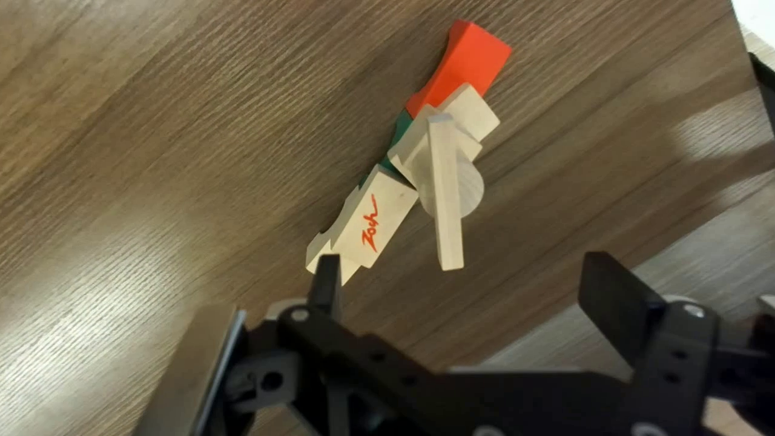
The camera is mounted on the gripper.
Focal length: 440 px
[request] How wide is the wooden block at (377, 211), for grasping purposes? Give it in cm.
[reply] About 3.2 centimetres, judging by the image.
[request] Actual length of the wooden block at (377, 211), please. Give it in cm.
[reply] Best guess, 6.0 centimetres.
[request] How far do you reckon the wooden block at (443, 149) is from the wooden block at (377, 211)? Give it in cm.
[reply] Estimated: 8.9 centimetres.
